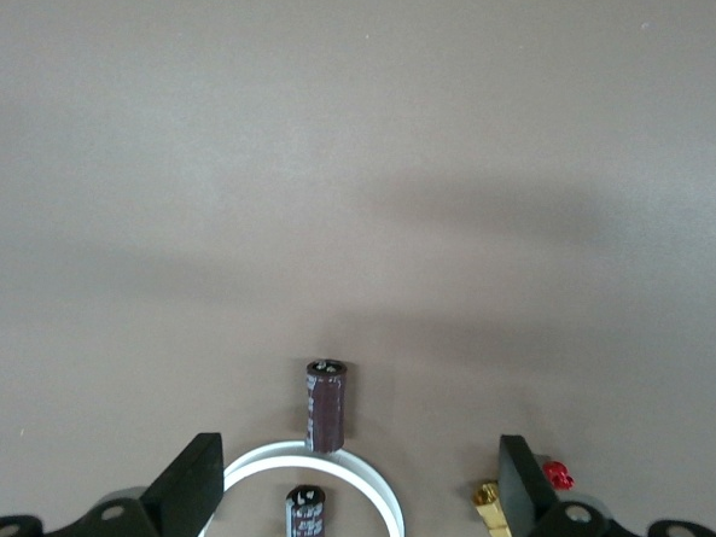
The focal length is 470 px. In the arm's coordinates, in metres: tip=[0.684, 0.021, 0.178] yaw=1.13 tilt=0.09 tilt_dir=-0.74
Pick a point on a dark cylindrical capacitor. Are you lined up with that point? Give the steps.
Dark cylindrical capacitor: at (307, 498)
Spot straight below the gripper: (383, 324)
Offset right in the image ≈ -0.061 m
Offset up in the image ≈ -0.136 m
Image right, in the arm's axes = (cos(yaw), sin(yaw)) = (cos(1.13), sin(1.13)) = (0.427, 0.904)
Image up, in the arm's axes = (-sin(yaw), cos(yaw)) = (-0.904, 0.427)
Move = offset right · image right + offset up · image up = -0.061 · (0.427, 0.904) + (-0.136) · (-0.904, 0.427) = (0.097, -0.113) m
Goal = tip + move = (0.684, 0.021) + (0.097, -0.113) = (0.781, -0.092) m
Length of the move = √(0.097² + (-0.113)²) = 0.149 m
Lined up (within 0.02 m)? 0.149 ≥ 0.02, so no
